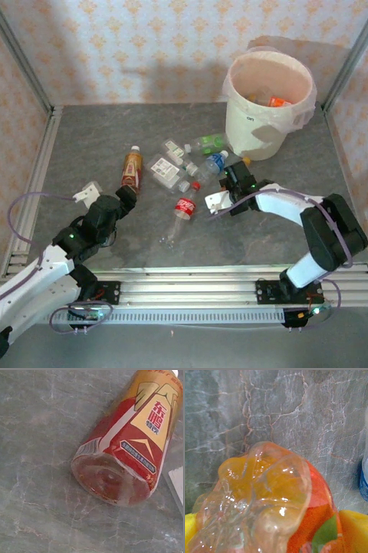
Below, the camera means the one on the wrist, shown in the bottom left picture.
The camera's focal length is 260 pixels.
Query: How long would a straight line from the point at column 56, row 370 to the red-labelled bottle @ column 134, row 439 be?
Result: around 5.1 inches
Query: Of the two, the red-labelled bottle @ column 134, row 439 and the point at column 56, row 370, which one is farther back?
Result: the point at column 56, row 370
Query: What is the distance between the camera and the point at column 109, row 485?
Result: around 8.5 inches
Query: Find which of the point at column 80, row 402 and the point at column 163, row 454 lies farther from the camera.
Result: the point at column 80, row 402
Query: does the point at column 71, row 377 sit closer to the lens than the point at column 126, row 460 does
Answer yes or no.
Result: no
